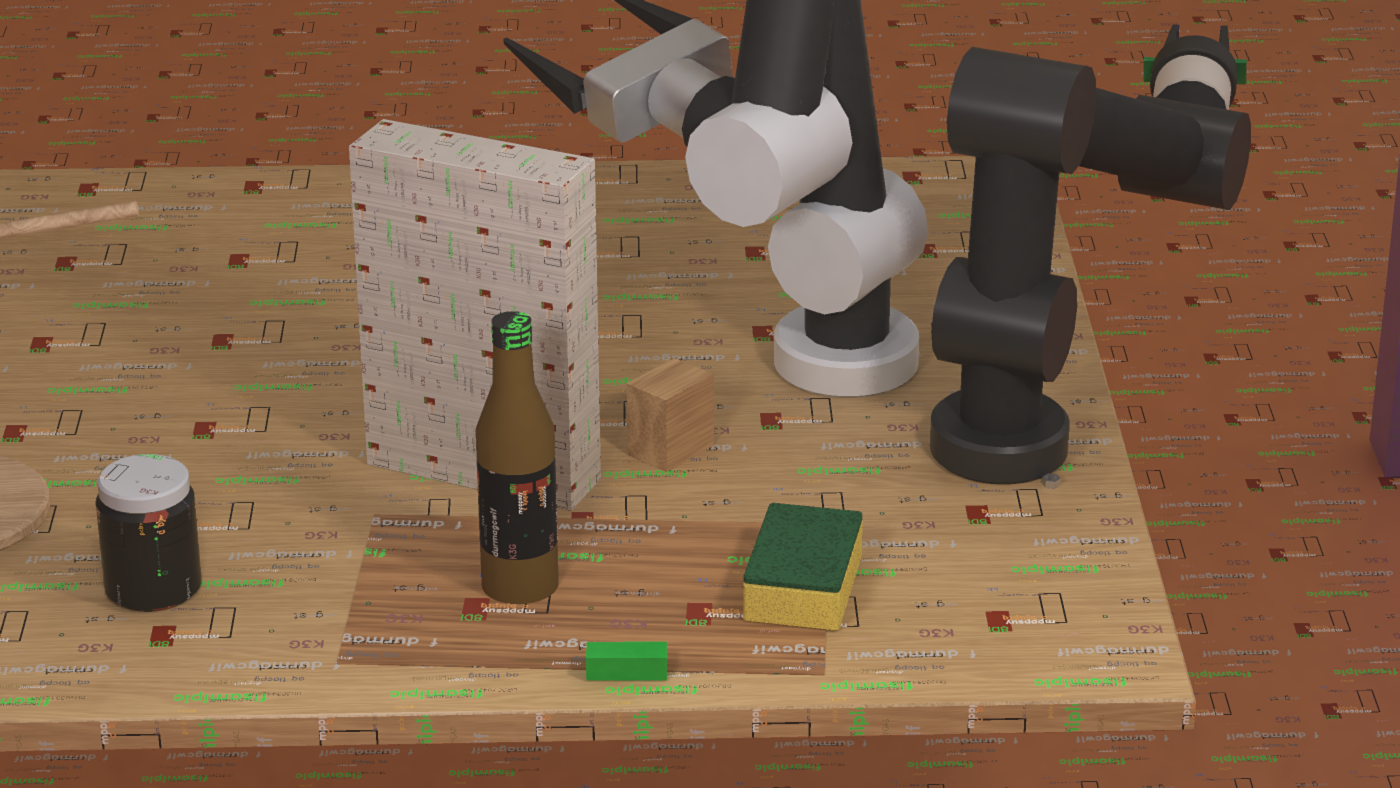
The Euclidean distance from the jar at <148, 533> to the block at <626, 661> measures 0.4m.
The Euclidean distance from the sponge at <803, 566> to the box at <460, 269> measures 0.4m.
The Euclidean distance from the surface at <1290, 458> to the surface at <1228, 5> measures 1.5m.
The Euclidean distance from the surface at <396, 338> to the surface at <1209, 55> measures 0.8m.
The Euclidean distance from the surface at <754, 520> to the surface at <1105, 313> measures 1.8m.
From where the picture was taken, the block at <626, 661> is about 2.5m away.
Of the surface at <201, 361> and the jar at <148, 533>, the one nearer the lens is the jar at <148, 533>.
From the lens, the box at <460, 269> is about 2.7m away.
